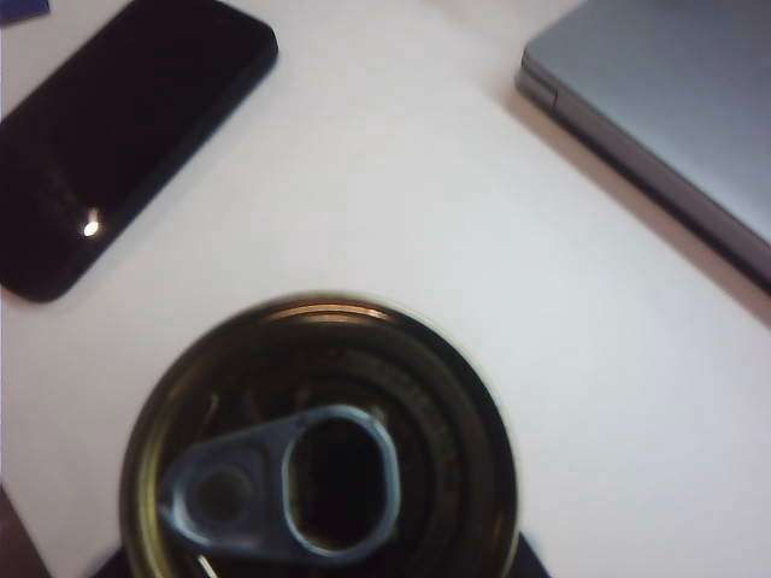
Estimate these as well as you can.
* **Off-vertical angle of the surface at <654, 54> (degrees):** 90 deg
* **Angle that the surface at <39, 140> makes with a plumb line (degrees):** 89 deg
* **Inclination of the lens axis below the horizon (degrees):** 66 deg
